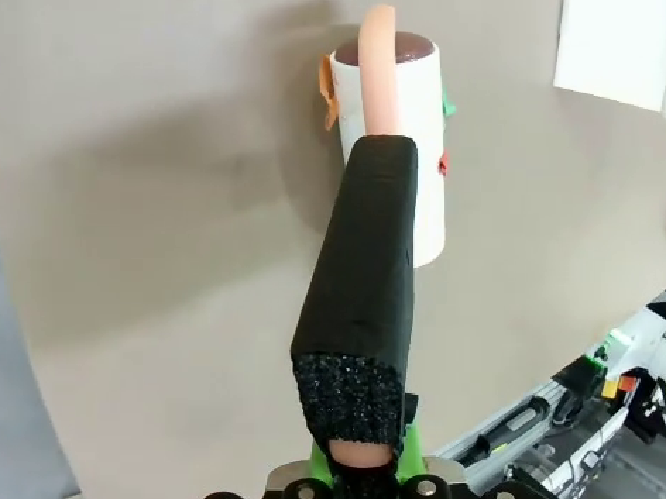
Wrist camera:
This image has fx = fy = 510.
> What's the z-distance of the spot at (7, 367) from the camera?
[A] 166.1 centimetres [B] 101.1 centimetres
B
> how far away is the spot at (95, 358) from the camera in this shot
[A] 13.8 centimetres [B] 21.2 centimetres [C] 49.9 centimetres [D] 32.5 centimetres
B
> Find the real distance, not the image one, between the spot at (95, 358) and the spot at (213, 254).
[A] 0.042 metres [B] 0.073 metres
B
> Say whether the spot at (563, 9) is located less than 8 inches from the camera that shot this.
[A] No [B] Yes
A
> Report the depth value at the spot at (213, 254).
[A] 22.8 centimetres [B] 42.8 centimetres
A
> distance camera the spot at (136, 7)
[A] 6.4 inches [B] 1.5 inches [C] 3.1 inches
A
